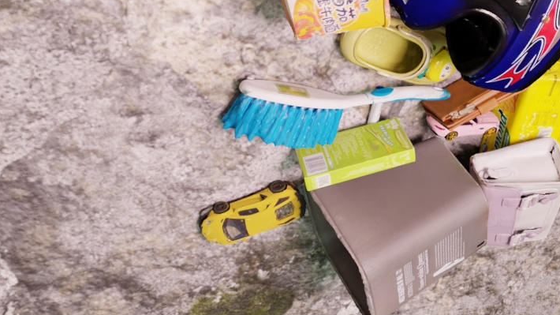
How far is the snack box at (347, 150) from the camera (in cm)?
101.6
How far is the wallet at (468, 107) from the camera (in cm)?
105.2
